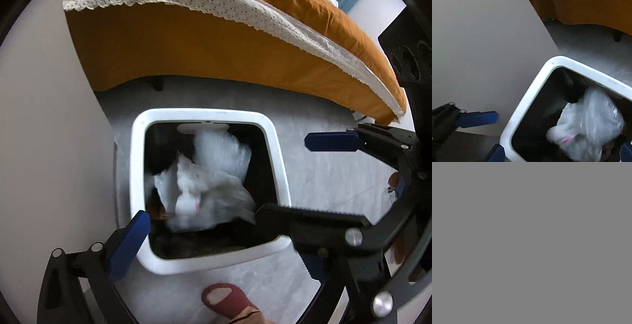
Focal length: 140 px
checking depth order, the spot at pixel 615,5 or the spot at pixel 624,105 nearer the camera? the spot at pixel 624,105
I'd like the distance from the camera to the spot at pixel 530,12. 0.313 meters
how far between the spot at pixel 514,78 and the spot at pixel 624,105 0.263 meters
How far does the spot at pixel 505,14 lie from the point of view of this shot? 0.269 meters
